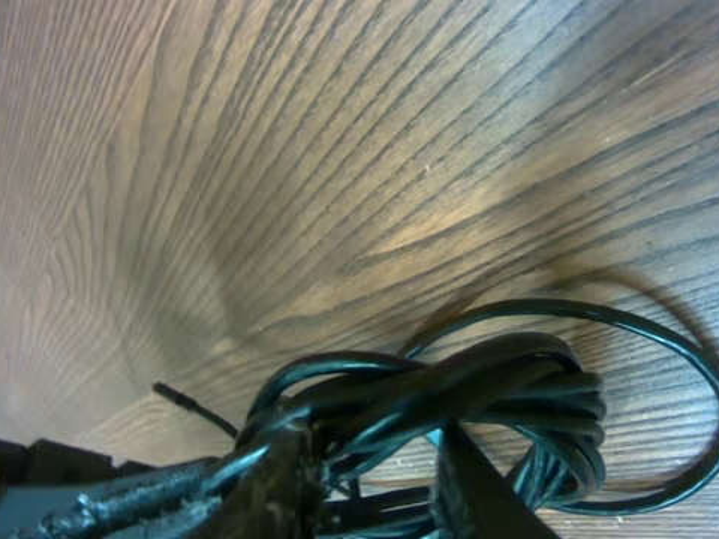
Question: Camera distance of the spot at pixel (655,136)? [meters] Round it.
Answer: Approximately 0.12 meters.

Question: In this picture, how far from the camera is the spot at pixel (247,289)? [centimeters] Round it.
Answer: Roughly 24 centimeters.

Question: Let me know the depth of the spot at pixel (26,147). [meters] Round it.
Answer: I'd estimate 0.31 meters.

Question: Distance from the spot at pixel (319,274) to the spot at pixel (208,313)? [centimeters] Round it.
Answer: Just about 10 centimeters.

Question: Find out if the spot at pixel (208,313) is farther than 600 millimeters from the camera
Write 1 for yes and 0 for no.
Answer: 0

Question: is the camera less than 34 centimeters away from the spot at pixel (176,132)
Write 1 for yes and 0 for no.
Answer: 1

